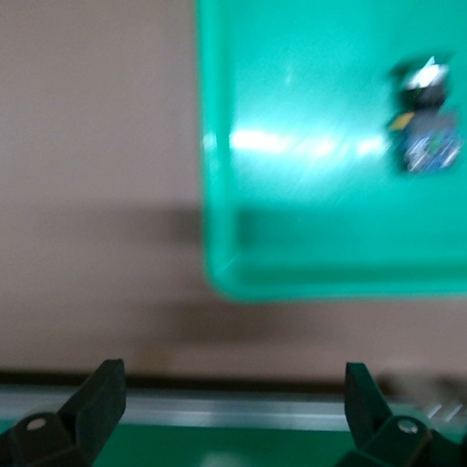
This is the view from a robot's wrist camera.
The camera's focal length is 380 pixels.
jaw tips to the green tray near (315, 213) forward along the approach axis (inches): 5
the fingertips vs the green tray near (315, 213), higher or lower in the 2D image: lower
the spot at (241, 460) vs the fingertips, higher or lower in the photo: lower
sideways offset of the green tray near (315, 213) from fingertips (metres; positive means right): 0.05
